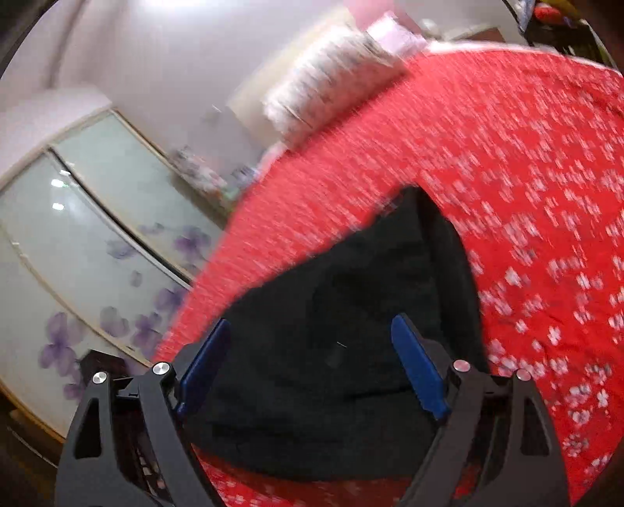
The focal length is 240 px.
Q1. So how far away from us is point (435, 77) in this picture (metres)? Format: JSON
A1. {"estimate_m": 0.554}

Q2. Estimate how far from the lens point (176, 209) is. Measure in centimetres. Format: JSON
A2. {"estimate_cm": 191.6}

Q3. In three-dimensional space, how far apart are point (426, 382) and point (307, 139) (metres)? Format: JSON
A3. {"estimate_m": 1.131}

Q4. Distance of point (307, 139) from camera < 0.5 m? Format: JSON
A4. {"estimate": false}

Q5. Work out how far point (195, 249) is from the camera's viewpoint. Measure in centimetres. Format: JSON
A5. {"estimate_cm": 193.5}

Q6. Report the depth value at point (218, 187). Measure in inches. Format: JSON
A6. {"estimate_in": 79.4}

